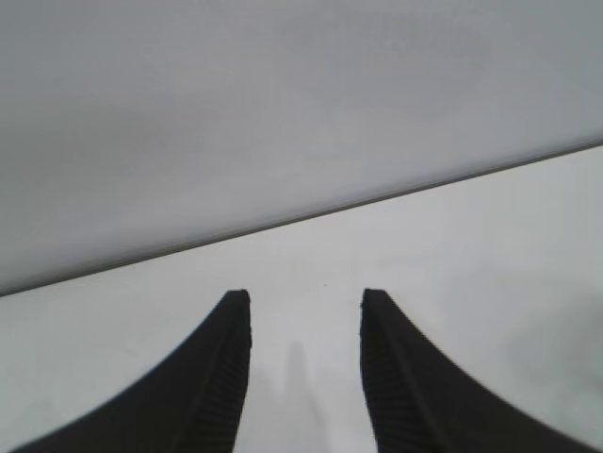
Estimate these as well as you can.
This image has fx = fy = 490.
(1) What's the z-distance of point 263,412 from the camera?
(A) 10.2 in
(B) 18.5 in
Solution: A
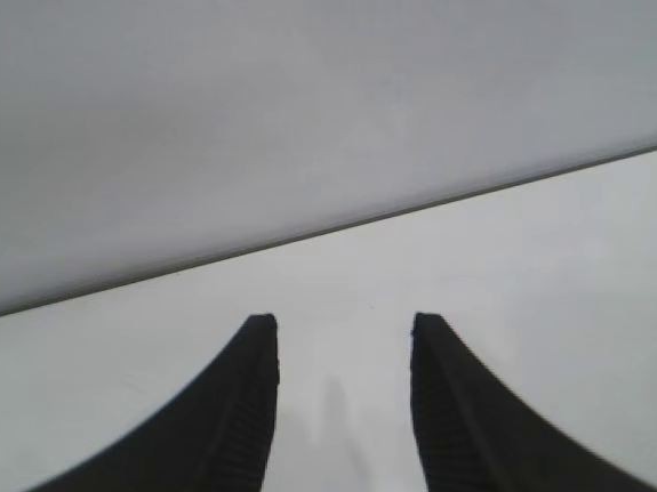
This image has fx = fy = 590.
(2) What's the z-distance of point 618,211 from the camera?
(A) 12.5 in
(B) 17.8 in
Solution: A
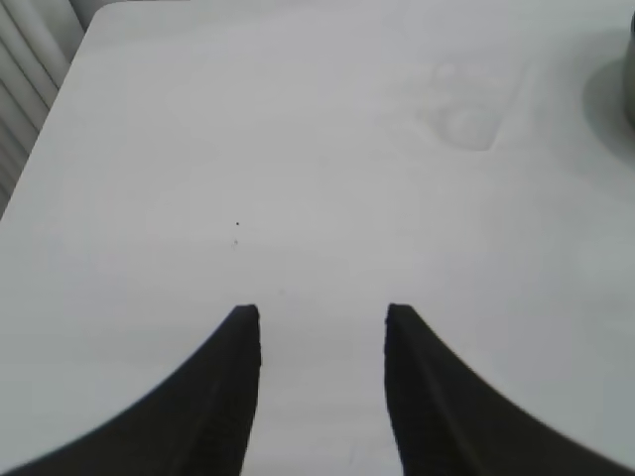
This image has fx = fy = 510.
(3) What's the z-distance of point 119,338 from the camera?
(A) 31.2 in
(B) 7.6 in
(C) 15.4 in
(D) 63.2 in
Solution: C
